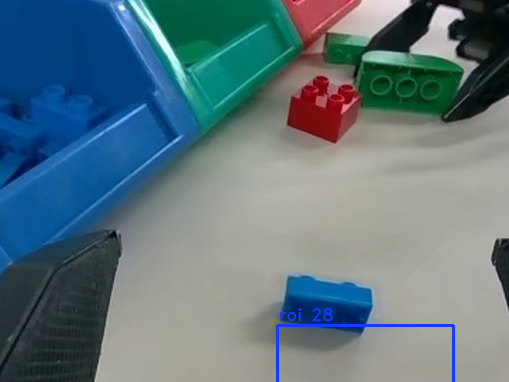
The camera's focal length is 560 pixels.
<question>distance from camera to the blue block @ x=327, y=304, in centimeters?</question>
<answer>Somewhere near 20.3 cm.</answer>
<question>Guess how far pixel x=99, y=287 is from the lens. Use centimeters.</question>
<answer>Somewhere near 9.0 cm.</answer>
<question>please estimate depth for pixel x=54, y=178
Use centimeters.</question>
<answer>Pixel x=54, y=178 sits about 19.4 cm away.</answer>
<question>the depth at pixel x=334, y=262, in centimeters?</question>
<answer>Roughly 24.7 cm.</answer>
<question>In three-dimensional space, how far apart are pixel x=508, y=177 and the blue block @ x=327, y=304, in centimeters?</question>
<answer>Around 17.3 cm, point to point.</answer>
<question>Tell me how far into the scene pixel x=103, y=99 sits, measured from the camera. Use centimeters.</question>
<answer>It's roughly 25.4 cm from the lens.</answer>
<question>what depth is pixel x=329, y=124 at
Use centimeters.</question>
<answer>That's 31.7 cm.</answer>
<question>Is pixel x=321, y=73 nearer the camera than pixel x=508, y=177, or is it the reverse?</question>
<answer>Pretty sure it's pixel x=508, y=177.</answer>
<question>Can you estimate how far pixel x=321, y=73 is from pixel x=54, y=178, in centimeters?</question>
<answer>They're about 23.4 cm apart.</answer>
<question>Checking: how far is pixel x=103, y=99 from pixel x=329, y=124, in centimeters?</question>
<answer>Best guess: 12.7 cm.</answer>
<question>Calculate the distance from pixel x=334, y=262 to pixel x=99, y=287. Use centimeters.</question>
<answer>Best guess: 16.9 cm.</answer>
